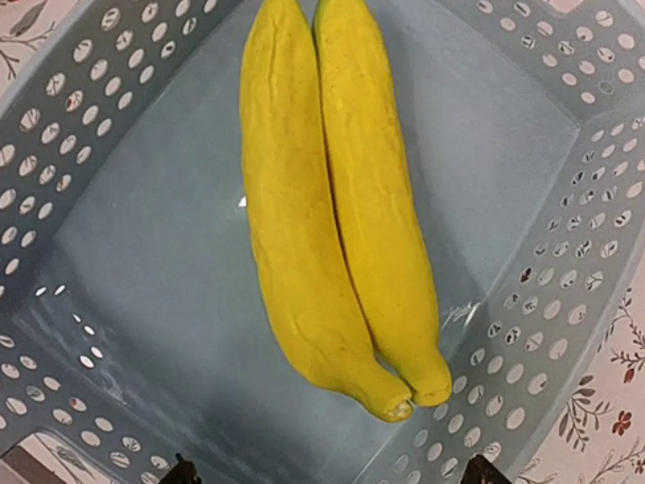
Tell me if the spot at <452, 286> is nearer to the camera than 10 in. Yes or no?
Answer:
yes
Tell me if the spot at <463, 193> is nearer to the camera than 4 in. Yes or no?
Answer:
no
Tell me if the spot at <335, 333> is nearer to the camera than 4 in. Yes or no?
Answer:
no
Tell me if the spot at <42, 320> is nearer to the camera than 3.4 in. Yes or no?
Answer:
no
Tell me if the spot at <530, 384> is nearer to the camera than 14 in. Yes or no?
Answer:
yes
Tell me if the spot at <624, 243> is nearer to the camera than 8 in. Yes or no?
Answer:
yes
